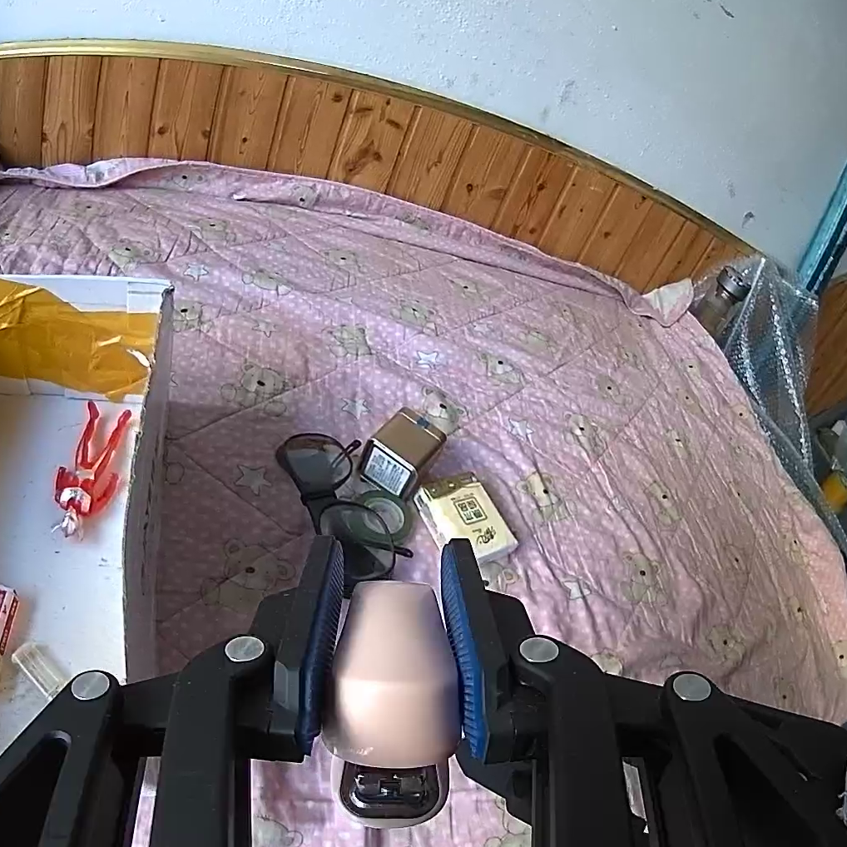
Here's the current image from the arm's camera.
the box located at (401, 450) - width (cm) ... 4.8
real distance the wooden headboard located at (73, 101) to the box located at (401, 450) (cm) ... 67.9
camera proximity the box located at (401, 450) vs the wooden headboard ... box
